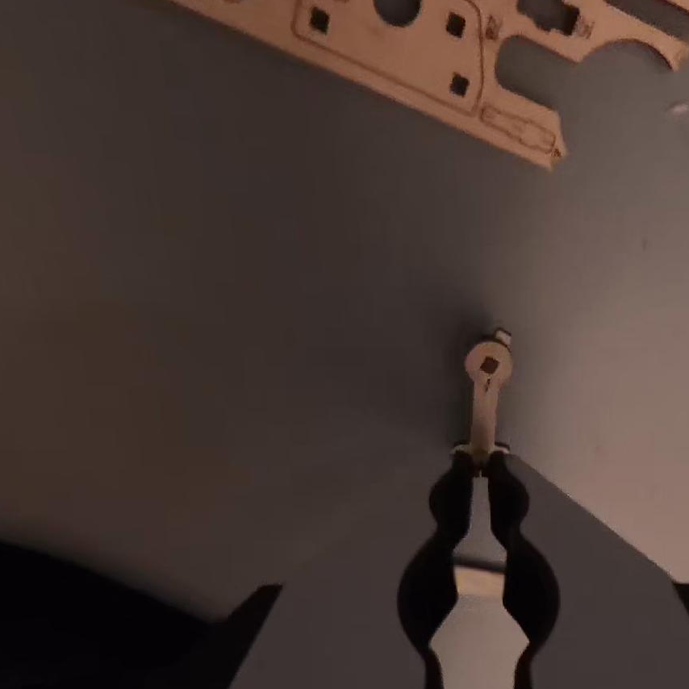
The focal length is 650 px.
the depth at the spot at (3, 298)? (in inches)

7.0

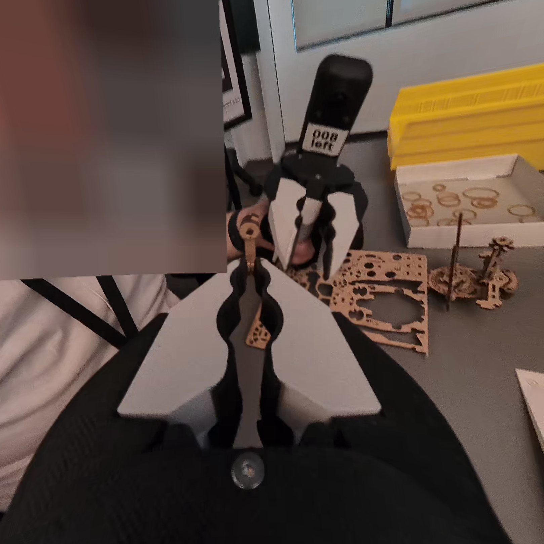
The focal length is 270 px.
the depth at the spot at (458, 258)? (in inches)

14.2

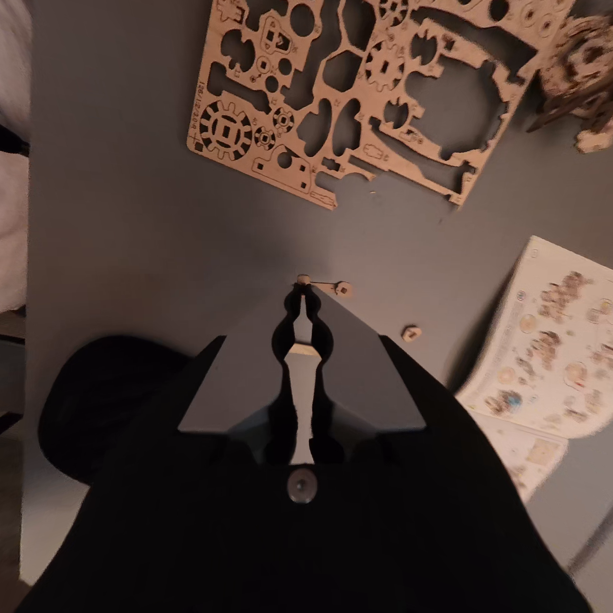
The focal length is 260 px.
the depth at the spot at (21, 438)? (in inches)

38.0

